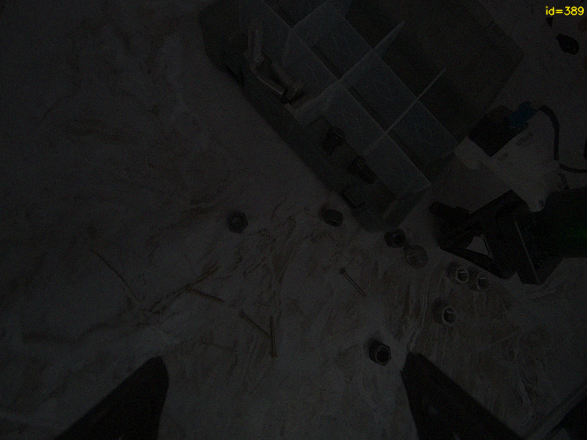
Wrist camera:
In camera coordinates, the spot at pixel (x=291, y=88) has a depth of 302 millimetres.
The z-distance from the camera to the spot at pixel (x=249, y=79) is 271 millimetres.
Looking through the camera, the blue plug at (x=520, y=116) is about 228 millimetres away.
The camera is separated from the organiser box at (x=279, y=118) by 278 millimetres.
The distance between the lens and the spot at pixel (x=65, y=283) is 233 millimetres.
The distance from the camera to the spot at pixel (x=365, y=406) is 270 millimetres.
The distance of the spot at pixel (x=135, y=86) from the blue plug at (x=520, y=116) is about 390 millimetres.
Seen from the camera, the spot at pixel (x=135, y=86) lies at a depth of 286 millimetres.
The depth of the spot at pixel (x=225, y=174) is 288 millimetres.
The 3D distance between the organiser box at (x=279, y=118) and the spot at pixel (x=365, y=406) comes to 313 millimetres.
